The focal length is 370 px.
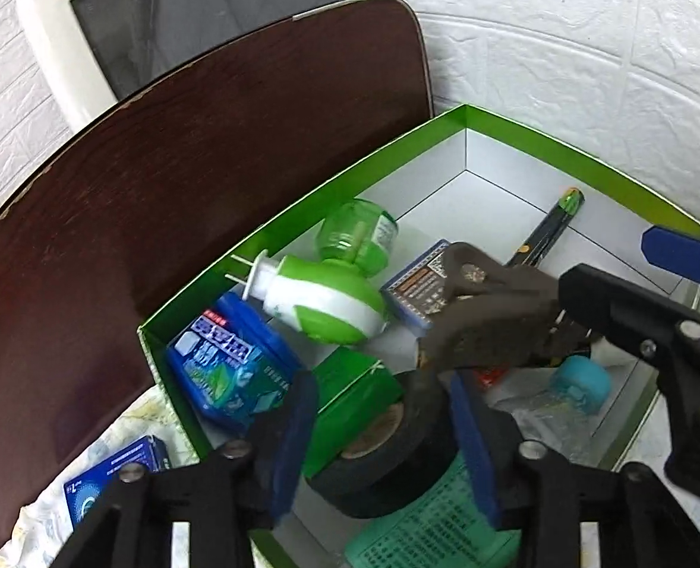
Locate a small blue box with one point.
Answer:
[96,481]

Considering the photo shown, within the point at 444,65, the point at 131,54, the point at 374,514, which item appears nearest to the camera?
the point at 374,514

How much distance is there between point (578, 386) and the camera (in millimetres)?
138

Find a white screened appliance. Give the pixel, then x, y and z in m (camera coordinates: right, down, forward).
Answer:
[198, 8], at (-0.095, -0.161, 0.155)

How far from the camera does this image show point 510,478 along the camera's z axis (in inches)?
2.55

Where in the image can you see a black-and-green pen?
(554, 227)

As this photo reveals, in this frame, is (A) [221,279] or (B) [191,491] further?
(A) [221,279]

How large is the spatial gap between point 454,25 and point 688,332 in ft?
0.808

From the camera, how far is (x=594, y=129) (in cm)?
17.6

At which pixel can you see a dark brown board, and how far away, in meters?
[210, 168], 0.174 meters

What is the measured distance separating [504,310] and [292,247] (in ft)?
0.451

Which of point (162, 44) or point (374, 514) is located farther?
point (162, 44)

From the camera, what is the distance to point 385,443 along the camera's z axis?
0.133 m

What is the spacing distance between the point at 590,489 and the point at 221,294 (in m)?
0.199

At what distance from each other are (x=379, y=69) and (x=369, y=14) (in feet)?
0.128

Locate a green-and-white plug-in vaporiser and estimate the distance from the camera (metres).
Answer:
[322, 304], 0.176 metres

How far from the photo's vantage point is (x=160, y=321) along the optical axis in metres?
0.187

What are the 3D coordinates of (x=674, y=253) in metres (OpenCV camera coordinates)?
(0.132, -0.013, 0.105)

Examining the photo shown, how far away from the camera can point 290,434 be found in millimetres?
89

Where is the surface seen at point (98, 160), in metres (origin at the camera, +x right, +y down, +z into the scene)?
(-0.118, -0.057, 0.132)

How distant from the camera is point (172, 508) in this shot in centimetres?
6.6

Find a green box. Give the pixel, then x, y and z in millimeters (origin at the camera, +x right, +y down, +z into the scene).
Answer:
(536, 138), at (127, -103, 214)

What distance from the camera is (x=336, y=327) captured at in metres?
0.181
